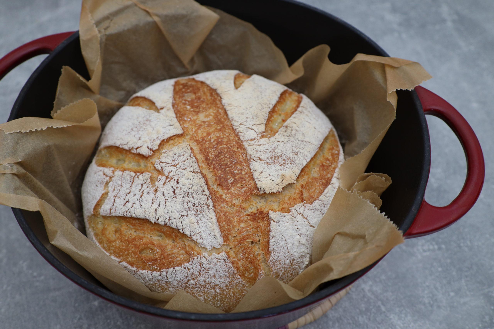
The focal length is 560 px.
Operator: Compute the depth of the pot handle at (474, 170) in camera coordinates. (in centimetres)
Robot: 41.3 cm
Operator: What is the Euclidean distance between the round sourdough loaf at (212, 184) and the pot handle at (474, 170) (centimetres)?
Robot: 19.5 cm
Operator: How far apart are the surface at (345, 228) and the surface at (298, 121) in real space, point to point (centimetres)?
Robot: 10.6 cm
